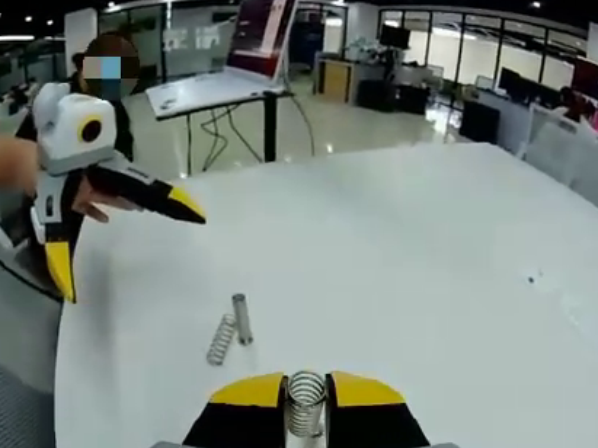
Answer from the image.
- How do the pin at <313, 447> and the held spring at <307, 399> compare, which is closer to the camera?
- It looks like the held spring is nearer.
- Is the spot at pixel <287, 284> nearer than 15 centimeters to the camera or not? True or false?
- false
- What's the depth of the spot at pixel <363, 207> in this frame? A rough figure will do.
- It's 49 centimeters away.
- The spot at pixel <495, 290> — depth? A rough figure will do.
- Its depth is about 33 centimeters.
